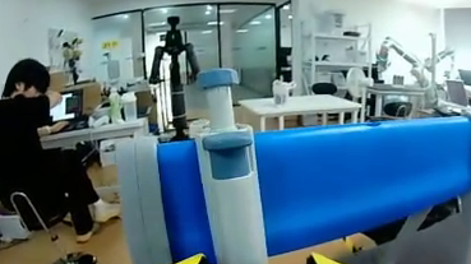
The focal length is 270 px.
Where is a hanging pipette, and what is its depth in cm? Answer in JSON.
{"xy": [232, 220], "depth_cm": 10.7}
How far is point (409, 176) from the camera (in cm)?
16.8
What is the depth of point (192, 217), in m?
0.130
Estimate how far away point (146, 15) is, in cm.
480.8
